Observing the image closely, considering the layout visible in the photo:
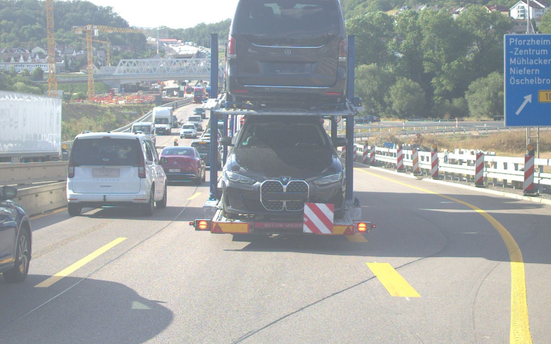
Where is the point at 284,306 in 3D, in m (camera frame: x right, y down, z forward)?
(0.08, 1.24, 9.64)

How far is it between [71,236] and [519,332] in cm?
1008

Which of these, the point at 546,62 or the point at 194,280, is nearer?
the point at 194,280

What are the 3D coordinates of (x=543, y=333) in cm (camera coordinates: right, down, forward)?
(223, 134, 866)

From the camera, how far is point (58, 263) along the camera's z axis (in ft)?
43.2

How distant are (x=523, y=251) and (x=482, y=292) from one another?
4.51m

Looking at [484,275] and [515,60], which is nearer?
[484,275]

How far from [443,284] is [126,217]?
11.3m

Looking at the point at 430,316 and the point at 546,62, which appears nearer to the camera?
the point at 430,316

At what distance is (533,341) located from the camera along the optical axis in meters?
8.25

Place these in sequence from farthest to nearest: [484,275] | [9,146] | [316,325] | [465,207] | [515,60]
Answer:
[9,146] → [515,60] → [465,207] → [484,275] → [316,325]

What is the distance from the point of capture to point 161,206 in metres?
22.5

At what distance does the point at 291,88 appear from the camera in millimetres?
15233

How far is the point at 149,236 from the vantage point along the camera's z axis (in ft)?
56.2

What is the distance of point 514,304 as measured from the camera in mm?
10241

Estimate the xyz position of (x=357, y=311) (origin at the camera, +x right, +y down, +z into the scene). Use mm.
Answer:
(760, 1282, 9608)

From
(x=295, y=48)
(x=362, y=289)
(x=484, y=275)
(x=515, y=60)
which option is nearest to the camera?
(x=362, y=289)

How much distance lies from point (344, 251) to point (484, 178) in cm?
2172

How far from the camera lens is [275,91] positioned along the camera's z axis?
15268 millimetres

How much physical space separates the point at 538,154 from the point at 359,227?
16558mm

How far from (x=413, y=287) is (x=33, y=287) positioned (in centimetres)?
402

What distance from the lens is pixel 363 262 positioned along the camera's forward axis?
1410 cm

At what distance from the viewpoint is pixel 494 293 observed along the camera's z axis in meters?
10.8
